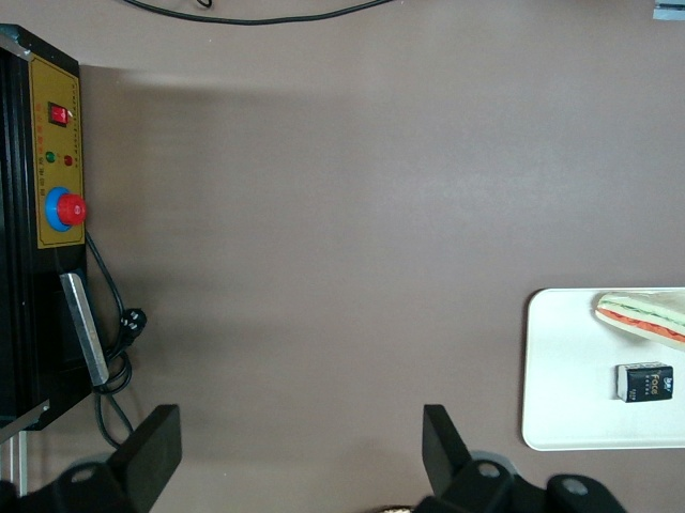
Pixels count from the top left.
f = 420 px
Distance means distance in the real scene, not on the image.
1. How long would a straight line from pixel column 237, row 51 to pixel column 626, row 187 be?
58.9 cm
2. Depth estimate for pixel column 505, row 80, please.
58.0 cm
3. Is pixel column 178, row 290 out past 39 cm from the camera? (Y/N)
Y
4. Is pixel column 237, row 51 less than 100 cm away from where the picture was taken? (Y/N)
Y
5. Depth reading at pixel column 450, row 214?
59.7 cm
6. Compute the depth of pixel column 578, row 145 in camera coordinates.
59.4 cm
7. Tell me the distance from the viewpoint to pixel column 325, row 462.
63.2 cm
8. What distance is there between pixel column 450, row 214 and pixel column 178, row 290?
40.3 cm
